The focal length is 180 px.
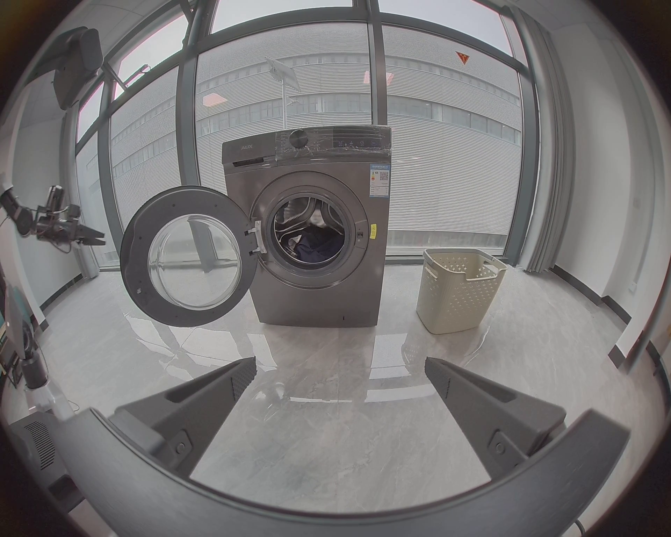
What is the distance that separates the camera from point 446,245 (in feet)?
4.966

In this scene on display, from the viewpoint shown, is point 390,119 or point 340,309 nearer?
point 340,309

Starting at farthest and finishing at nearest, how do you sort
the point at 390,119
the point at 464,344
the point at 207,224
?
the point at 390,119 > the point at 464,344 > the point at 207,224

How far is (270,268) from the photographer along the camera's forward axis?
725 millimetres

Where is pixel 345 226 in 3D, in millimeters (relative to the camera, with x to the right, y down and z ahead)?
(33, -148, 633)

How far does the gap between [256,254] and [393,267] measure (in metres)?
1.099

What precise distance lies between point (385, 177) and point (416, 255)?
1137 mm

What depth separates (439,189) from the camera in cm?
125.1

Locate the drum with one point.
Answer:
(296,213)

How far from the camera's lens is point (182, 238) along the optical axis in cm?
42.3

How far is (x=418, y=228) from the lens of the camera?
4.668 feet

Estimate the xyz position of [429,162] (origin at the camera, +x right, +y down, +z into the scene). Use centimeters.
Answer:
(69.9, -79.2, 115.0)

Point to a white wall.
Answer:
(614, 209)

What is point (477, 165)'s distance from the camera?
1.126 m

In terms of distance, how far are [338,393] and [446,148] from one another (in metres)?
1.668

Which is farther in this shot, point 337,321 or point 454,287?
point 337,321

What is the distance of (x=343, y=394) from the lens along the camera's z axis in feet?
1.839

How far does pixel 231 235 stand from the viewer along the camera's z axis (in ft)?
1.796

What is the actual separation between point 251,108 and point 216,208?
1.137 m

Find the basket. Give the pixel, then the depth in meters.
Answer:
(457, 288), 0.647 meters
